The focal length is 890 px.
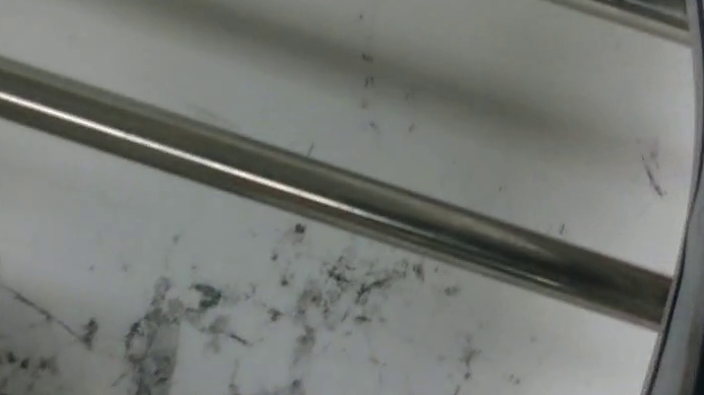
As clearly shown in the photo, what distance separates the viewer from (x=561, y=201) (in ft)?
0.83

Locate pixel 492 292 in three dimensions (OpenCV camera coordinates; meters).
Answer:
(0.039, 0.026, 0.244)

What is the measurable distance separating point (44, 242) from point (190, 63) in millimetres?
65

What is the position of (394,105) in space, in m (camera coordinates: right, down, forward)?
(0.012, -0.026, 0.259)

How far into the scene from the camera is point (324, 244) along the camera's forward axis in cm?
24.7

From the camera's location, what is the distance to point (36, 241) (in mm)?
246

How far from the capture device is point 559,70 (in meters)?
0.26

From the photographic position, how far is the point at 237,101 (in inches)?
10.17

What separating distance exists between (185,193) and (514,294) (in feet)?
0.31

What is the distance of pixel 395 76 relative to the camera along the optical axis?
0.26 meters

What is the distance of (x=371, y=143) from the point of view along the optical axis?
25.6 cm

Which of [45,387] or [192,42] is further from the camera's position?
[192,42]

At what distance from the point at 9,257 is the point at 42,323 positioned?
0.02m

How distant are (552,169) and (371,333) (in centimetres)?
7.0

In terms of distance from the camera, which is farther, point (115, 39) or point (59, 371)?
point (115, 39)

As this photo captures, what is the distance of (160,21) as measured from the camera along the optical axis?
0.27m

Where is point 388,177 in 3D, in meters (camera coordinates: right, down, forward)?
(0.010, -0.006, 0.253)

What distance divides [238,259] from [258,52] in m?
0.06

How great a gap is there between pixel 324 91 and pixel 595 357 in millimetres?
107

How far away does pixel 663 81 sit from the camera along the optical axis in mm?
263
